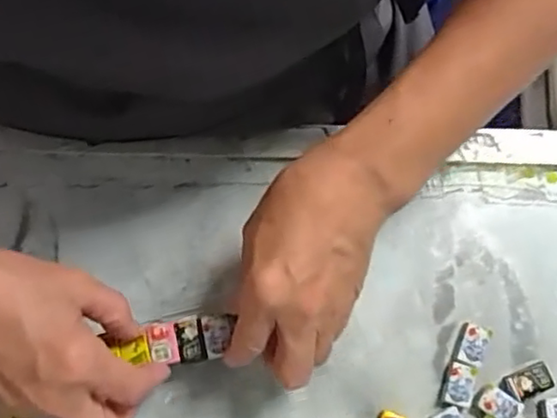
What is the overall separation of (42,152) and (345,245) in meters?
0.224

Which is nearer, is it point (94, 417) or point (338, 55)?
point (94, 417)

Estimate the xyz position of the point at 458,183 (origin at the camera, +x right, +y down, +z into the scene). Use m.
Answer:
(0.123, -0.017, 0.432)

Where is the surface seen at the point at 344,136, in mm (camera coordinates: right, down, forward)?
(34, -37, 322)

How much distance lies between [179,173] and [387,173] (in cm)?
16.3

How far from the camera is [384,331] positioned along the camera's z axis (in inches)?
16.21

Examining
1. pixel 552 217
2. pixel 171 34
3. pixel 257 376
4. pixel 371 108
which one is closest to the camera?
pixel 171 34

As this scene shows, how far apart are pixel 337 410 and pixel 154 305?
0.136 m

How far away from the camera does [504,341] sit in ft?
1.345

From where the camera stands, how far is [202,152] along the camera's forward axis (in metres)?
0.427

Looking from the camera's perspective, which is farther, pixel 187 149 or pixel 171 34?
pixel 187 149

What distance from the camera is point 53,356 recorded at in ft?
0.952

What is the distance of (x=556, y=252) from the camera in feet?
1.414

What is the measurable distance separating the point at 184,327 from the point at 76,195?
4.70 inches

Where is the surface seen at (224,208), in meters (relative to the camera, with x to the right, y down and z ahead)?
(-0.037, 0.000, 0.423)

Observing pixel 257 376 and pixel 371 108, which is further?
pixel 257 376

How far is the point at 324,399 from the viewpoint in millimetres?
398

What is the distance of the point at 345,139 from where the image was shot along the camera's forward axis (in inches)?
12.68

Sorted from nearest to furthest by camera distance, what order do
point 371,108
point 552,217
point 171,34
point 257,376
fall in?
point 171,34, point 371,108, point 257,376, point 552,217

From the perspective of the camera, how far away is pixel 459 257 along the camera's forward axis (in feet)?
1.382

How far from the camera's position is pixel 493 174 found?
0.435 m

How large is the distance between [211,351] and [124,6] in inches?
7.99

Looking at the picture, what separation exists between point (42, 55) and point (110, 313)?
0.461 feet
